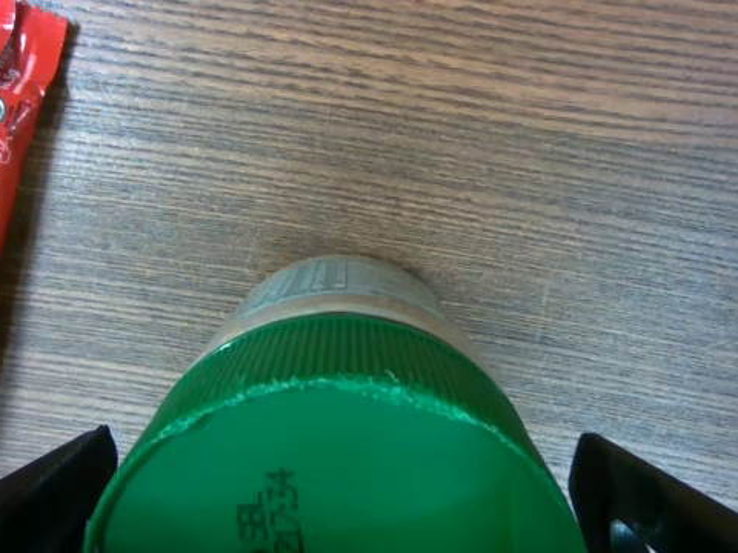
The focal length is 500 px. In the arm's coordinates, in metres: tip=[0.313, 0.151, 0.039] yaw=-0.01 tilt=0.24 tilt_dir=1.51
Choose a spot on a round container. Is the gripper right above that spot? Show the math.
Round container: pixel (335, 443)
Spot straight below the gripper: (340, 362)
Error right in the image ≈ -0.001 m
Error up in the image ≈ 0.022 m (as if seen from straight overhead; perspective puts the point's pixel below the landing spot)
Image right, in the arm's axes = (cos(yaw), sin(yaw)) = (cos(-0.01), sin(-0.01)) = (1.000, -0.010)
Image up, in the arm's axes = (-sin(yaw), cos(yaw)) = (0.010, 1.000)
Move = error right × image right + error up × image up = -0.001 × (1.000, -0.010) + 0.022 × (0.010, 1.000) = (-0.001, 0.022) m
Target = tip + move = (0.313, 0.151) + (-0.001, 0.022) = (0.312, 0.173) m
Length of the move = √((-0.001)² + 0.022²) = 0.022 m
Lined up (within 0.02 m)? 0.022 ≥ 0.02, so no
